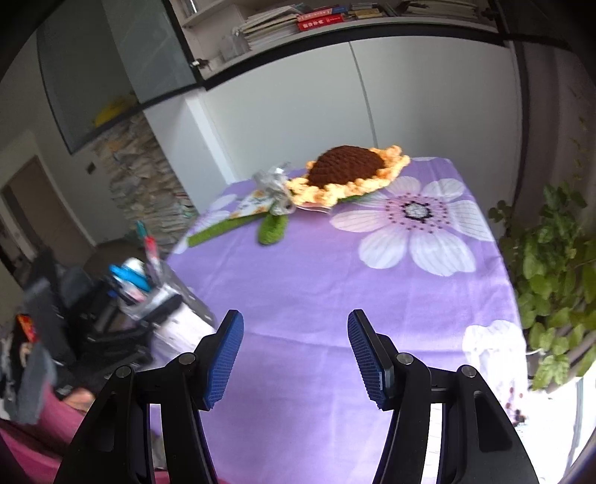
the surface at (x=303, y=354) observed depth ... 213 millimeters
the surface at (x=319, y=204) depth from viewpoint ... 342 millimeters
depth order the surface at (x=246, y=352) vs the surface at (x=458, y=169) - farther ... The surface at (x=458, y=169)
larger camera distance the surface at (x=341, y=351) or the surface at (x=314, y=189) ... The surface at (x=314, y=189)
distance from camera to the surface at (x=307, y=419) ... 164 millimeters
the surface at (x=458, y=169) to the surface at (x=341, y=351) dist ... 717 millimeters
